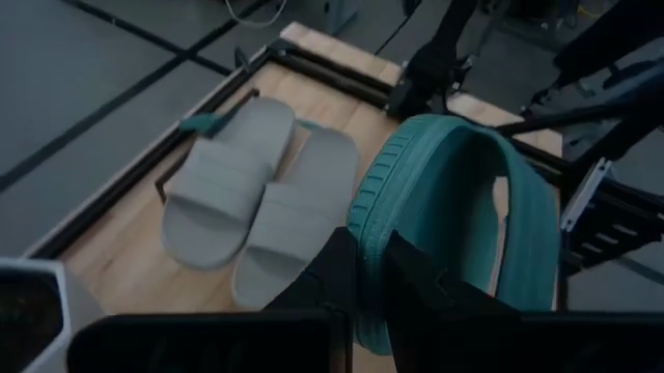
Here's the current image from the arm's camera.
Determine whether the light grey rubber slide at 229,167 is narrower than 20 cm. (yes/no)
Yes

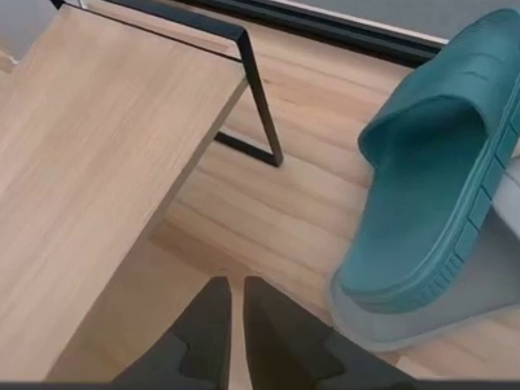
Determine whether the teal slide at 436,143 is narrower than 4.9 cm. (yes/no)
No

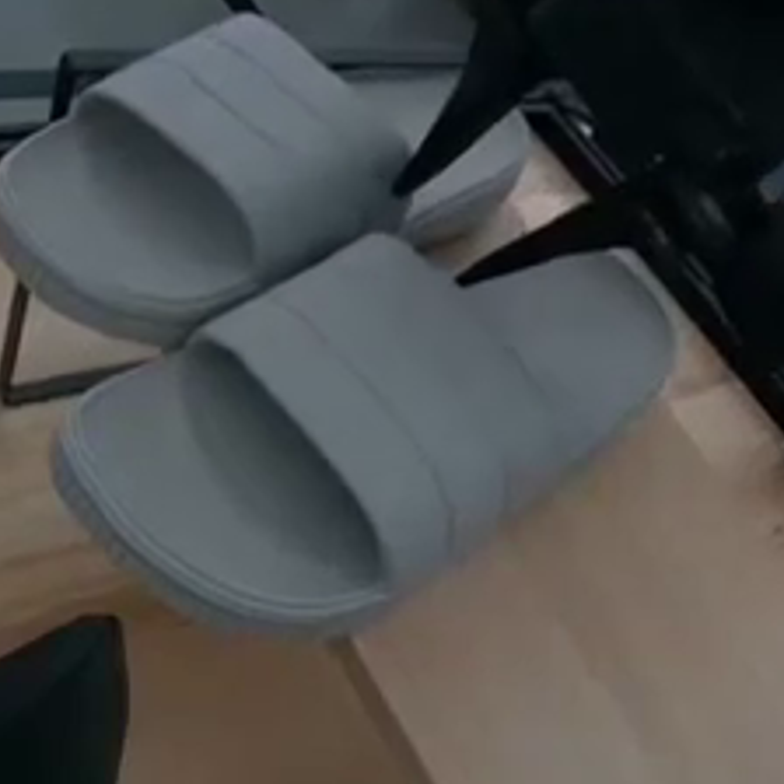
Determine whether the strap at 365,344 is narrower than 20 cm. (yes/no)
Yes

